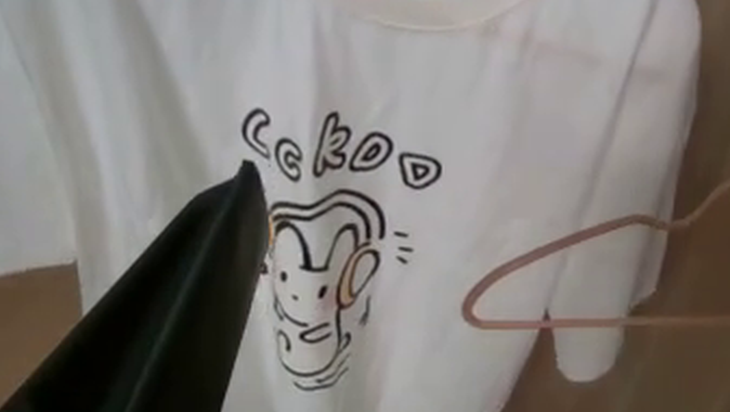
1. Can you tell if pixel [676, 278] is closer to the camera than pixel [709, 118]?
nope
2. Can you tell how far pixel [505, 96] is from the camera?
508 millimetres
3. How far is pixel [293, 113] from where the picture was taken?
470 millimetres
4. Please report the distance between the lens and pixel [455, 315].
648 millimetres
